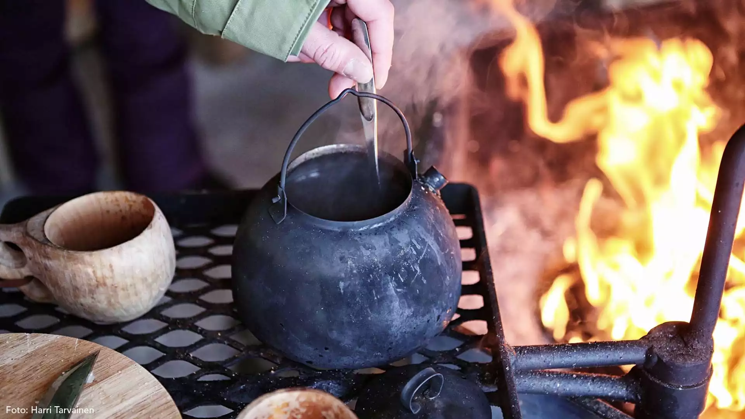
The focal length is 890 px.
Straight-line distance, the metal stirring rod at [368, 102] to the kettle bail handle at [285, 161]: 3.8 inches.
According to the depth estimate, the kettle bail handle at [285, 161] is 27.6 inches from the camera.
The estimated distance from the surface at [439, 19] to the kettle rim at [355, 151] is 12.7 inches.
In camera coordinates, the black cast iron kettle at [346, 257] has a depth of 26.7 inches.
